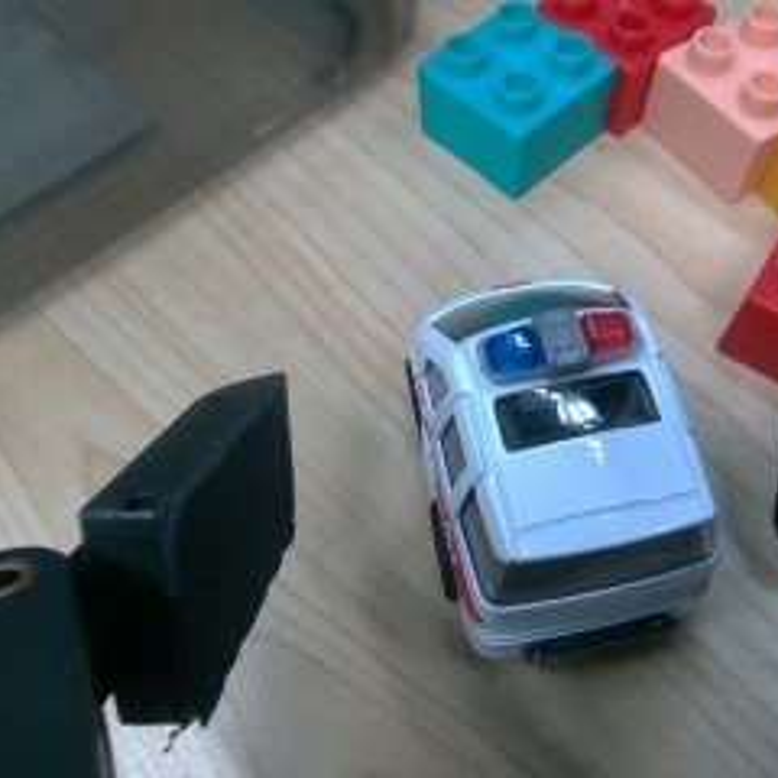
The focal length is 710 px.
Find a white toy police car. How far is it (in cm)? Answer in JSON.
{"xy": [559, 471], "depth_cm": 9.0}
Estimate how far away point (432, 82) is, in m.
0.153
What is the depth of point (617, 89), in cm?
16.0
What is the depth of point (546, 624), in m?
0.100
